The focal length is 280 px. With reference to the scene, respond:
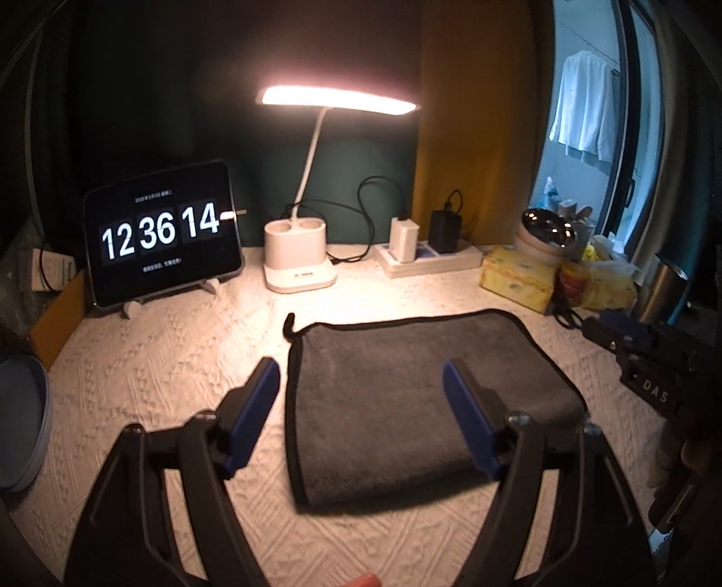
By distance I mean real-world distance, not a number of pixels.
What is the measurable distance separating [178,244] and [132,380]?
0.204 meters

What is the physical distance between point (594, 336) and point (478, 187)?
36.6 cm

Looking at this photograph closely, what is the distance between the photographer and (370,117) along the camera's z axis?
354 millimetres

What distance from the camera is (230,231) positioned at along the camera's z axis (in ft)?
1.219

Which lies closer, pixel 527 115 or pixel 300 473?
pixel 300 473

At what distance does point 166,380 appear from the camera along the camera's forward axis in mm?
222

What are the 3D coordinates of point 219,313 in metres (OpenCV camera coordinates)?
(-0.179, 0.026, 0.322)

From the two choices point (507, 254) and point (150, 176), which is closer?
point (150, 176)

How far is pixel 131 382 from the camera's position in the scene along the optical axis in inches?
8.20

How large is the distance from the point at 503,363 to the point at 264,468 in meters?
0.261

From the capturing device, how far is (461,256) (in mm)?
454

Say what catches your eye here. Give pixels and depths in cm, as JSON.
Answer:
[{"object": "lit desk lamp", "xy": [299, 267], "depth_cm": 40.5}, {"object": "power strip", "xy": [429, 262], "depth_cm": 43.3}, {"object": "tablet clock", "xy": [163, 235], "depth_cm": 31.7}, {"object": "dark grey towel", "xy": [397, 388], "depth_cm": 24.2}]

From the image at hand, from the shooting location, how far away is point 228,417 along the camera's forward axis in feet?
0.239

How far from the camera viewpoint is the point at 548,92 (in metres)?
0.317

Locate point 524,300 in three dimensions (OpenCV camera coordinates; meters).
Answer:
(0.253, 0.012, 0.370)

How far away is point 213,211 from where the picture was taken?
355mm

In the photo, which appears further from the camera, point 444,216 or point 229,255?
point 444,216

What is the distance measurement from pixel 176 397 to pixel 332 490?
6.74 inches
